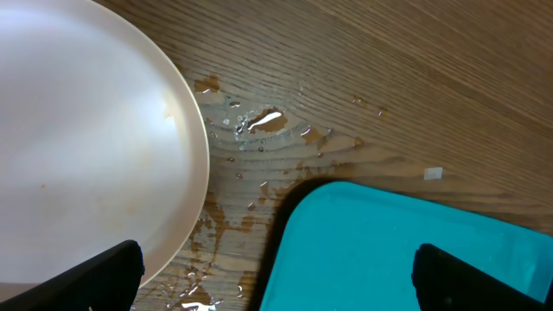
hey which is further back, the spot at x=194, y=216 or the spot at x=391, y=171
the spot at x=391, y=171
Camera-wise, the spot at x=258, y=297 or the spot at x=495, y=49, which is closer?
the spot at x=258, y=297
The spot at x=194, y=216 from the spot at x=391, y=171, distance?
190 millimeters
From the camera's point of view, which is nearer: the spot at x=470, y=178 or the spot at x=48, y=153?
the spot at x=48, y=153
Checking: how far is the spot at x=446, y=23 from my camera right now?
270 millimeters
